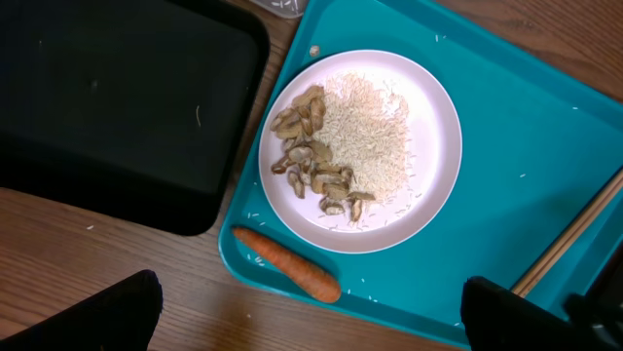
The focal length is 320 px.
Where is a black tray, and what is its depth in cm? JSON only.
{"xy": [115, 63], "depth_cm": 26.0}
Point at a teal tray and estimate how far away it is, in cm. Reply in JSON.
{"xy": [541, 125], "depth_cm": 31.7}
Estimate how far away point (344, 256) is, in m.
0.333
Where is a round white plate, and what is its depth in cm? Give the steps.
Location: (392, 220)
Endpoints: (360, 51), (360, 253)
Size in the image = 253 − 51 = 202 px
Physical size ≈ 18.9 cm
Distance = focal length × physical size / size in the image = 320 × 18.9 / 202 = 29.9 cm
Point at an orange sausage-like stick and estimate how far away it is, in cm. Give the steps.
Location: (314, 281)
Endpoints: (235, 228), (339, 297)
Size in the image = √((339 − 235)² + (297 − 228)²) = 125 px
Physical size ≈ 12.5 cm
Distance = focal length × physical size / size in the image = 320 × 12.5 / 125 = 32.0 cm
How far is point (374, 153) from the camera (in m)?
0.294
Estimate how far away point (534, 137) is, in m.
0.320
